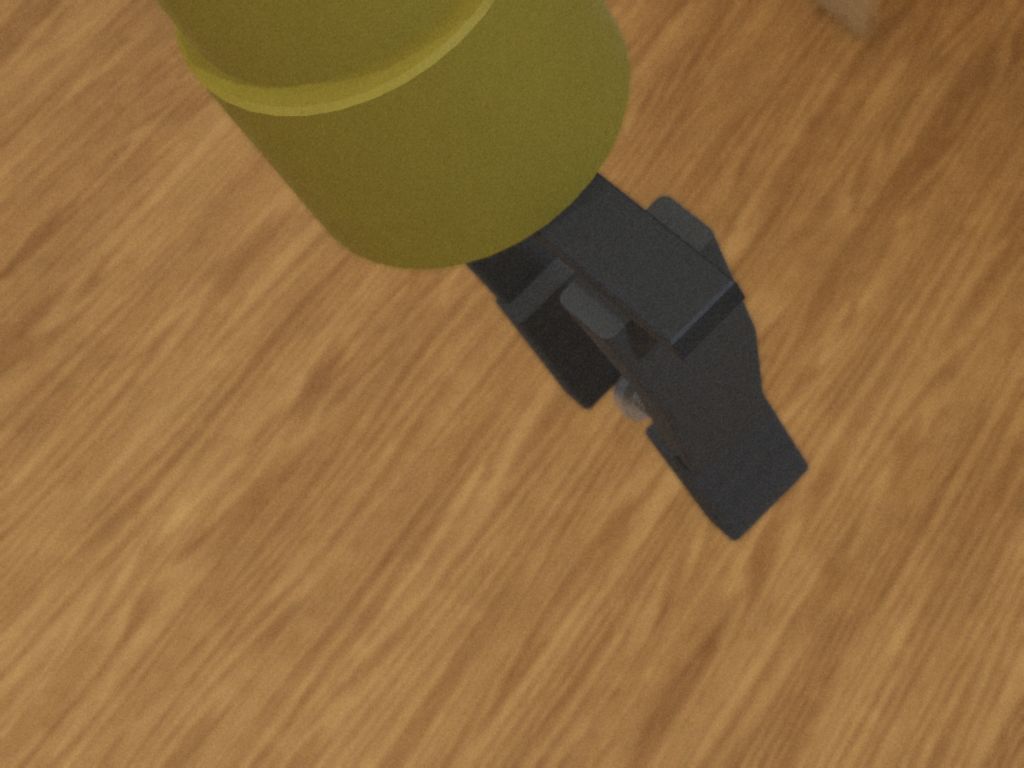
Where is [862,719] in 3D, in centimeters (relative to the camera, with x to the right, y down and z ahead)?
(22.9, 21.9, 156.4)

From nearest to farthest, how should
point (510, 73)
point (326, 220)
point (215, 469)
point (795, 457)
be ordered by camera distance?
1. point (510, 73)
2. point (326, 220)
3. point (795, 457)
4. point (215, 469)

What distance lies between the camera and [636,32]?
2058mm

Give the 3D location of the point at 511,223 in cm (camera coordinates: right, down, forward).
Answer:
(0.0, -2.6, 38.4)

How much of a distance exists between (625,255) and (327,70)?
0.195 ft

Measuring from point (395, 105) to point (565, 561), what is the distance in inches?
51.65

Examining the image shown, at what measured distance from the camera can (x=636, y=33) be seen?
2.057 meters

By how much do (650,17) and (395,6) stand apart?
1.753 m

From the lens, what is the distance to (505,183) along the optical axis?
376 millimetres

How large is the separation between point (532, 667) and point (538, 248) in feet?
3.718

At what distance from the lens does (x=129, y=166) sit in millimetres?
1938

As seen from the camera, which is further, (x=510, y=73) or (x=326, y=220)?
(x=326, y=220)

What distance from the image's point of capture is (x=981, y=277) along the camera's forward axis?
184.9 cm

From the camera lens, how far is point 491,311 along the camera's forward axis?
5.984 ft

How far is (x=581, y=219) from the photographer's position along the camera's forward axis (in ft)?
1.269

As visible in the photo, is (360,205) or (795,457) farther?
(795,457)

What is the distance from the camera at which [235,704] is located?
5.159ft

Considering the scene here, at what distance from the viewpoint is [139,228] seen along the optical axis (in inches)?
74.32

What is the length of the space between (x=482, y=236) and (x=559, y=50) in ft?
0.110

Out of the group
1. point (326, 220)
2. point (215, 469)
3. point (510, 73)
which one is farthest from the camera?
point (215, 469)

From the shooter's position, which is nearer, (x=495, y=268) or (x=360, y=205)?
(x=360, y=205)

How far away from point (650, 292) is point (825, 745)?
121.5 centimetres

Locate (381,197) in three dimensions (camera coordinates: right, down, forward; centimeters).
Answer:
(-2.0, -2.9, 37.4)
